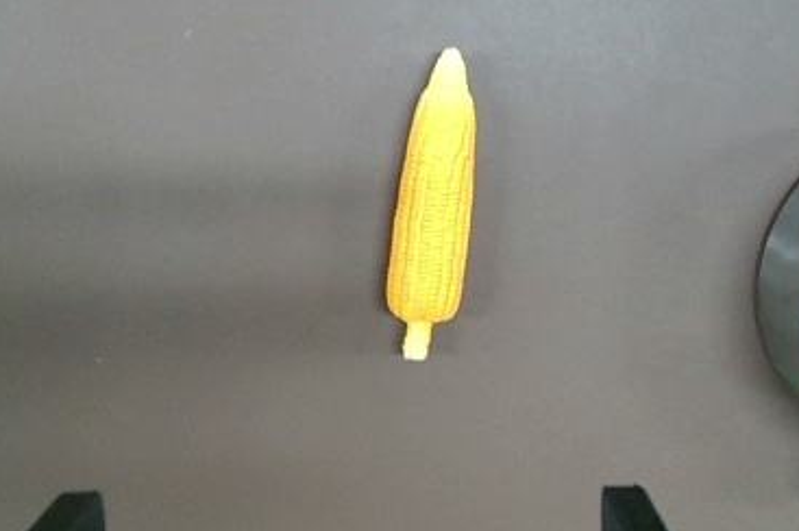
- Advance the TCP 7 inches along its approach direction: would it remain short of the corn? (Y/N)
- Y.
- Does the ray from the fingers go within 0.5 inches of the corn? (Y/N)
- N.
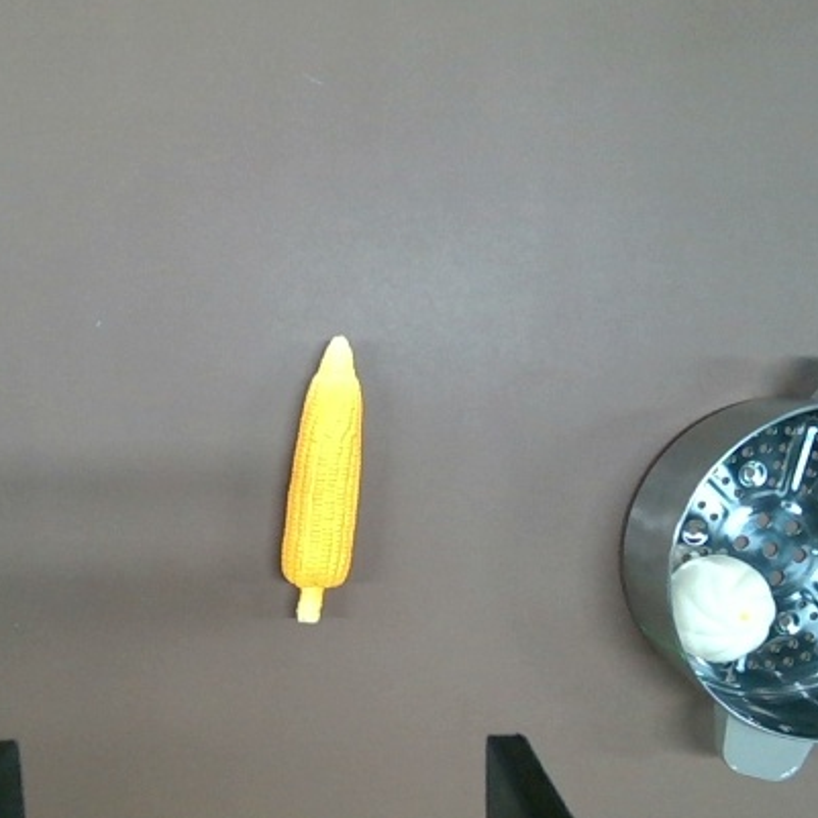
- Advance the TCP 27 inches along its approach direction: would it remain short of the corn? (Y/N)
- N.
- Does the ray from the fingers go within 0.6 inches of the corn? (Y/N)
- N.
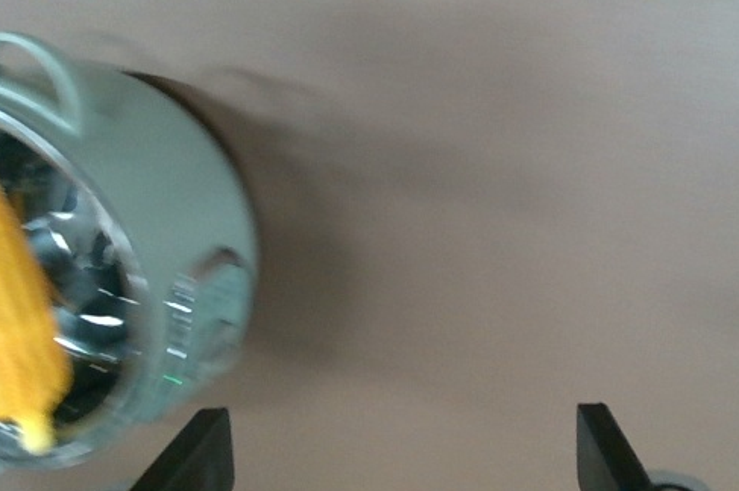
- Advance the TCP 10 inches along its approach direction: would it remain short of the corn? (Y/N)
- N.
